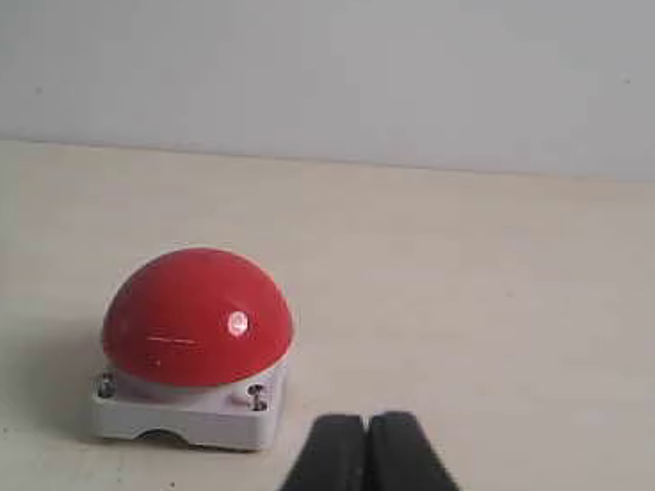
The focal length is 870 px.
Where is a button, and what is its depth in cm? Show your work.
Position in the image: (198, 342)
Opposite edges: (182, 439), (210, 247)
Apparent size = √((210 - 182)² + (439 - 247)²) = 194 px
Physical size ≈ 9.1 cm
Distance = focal length · physical size / apparent size = 870 · 9.1 / 194 = 40.8 cm
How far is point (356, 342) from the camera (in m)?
0.495
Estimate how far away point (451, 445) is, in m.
0.421
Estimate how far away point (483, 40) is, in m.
0.666
